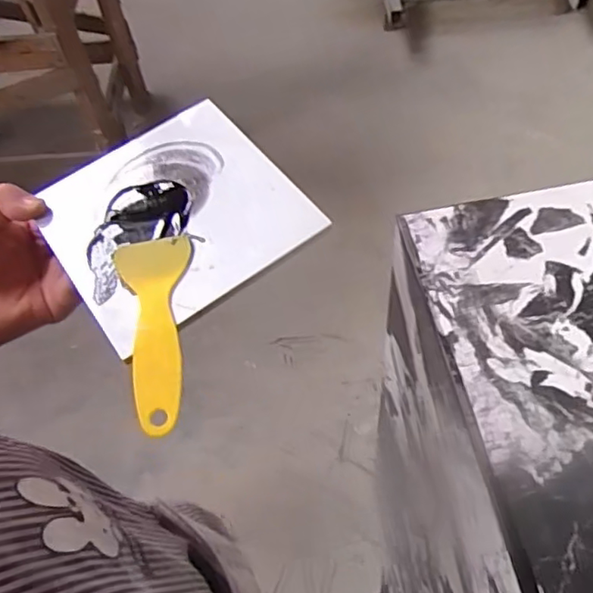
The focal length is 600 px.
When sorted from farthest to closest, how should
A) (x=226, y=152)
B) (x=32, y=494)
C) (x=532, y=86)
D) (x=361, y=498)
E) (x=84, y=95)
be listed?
(x=532, y=86) > (x=84, y=95) > (x=361, y=498) > (x=226, y=152) > (x=32, y=494)

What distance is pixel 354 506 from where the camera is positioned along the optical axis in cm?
135.0

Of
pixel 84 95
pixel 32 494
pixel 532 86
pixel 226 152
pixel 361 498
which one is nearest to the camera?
pixel 32 494

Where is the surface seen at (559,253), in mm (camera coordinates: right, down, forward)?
(189, -31, 434)

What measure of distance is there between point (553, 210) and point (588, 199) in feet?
0.09

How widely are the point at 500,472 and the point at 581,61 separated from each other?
2195 mm

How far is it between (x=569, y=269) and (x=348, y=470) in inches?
42.51

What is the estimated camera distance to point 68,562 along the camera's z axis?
1.046 ft

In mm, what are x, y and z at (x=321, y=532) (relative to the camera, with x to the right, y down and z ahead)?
(54, 514, 1319)

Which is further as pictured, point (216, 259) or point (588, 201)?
point (588, 201)

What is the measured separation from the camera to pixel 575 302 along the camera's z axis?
1.350ft

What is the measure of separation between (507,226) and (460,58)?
1.93 m

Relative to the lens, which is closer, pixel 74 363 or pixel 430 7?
pixel 74 363

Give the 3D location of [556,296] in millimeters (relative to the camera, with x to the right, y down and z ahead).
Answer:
(179, 0, 416)

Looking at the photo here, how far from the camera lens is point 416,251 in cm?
44.8

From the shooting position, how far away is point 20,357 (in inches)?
64.10

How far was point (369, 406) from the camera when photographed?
1493 mm

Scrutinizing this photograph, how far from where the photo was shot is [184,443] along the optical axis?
1526 millimetres

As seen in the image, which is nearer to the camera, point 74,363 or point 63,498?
point 63,498

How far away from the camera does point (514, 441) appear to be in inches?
14.36

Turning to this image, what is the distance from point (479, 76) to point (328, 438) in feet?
4.72

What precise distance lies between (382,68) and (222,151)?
1.92 m

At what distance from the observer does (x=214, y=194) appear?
15.73 inches
